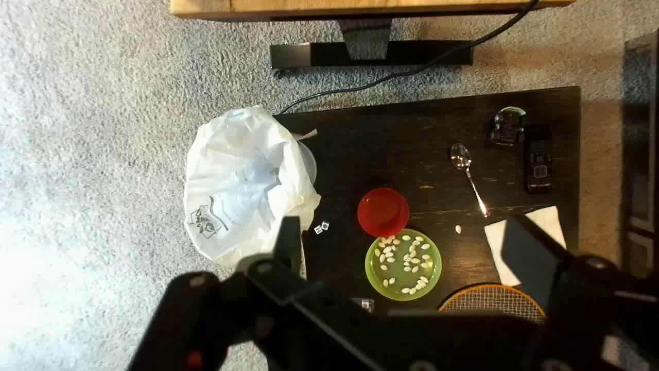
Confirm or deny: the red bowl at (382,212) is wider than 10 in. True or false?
false
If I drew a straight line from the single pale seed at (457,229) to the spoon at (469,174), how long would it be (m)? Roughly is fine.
~0.13 m
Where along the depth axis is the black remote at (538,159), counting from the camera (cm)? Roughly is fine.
The black remote at (538,159) sits about 85 cm away.
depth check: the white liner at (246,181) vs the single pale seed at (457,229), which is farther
The single pale seed is more distant.
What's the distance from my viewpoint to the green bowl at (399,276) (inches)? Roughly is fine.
About 37 in.
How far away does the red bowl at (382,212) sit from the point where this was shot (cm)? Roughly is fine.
92 cm or so.
